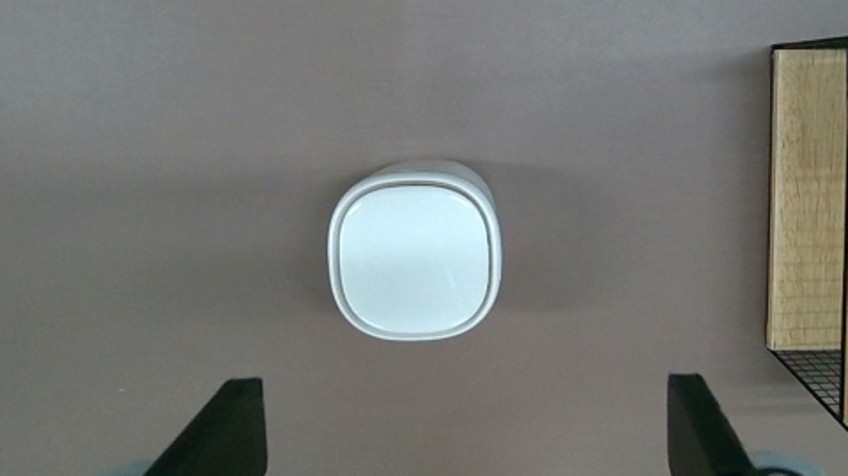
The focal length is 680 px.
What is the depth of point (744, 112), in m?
0.646
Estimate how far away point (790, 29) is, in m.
0.639
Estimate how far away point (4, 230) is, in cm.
65.1
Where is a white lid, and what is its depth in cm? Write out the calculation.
Pixel: (415, 241)
Opposite edges: (330, 256), (498, 256)
Span in pixels = 498 - 330 = 168 px
Physical span ≈ 12.9 cm
Distance = focal length × physical span / span in pixels = 680 × 12.9 / 168 = 52.2 cm
